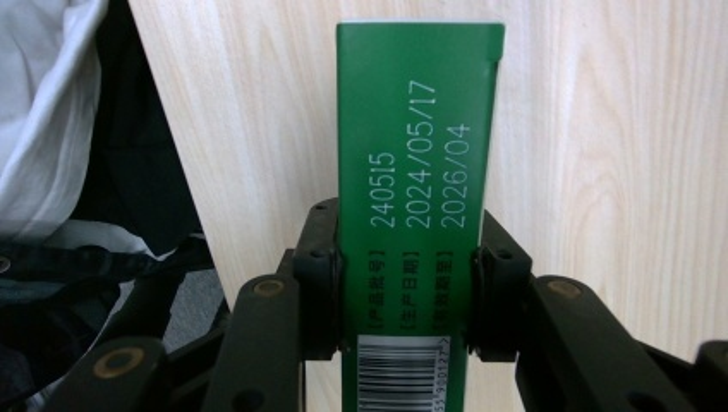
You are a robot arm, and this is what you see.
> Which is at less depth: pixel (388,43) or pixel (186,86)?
pixel (388,43)
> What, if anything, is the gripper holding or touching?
The gripper is holding a green box with printed dates and a barcode.
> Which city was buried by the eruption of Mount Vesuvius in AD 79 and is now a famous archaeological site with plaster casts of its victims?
Pompeii
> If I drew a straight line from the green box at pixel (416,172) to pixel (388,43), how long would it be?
roughly 2.4 cm
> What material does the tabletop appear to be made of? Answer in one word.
Wood
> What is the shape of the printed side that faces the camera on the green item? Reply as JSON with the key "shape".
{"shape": "rectangle"}
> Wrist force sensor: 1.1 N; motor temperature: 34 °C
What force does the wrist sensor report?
1.1 N
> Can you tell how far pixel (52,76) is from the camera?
roughly 20.8 cm
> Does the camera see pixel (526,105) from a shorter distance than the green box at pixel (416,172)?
no
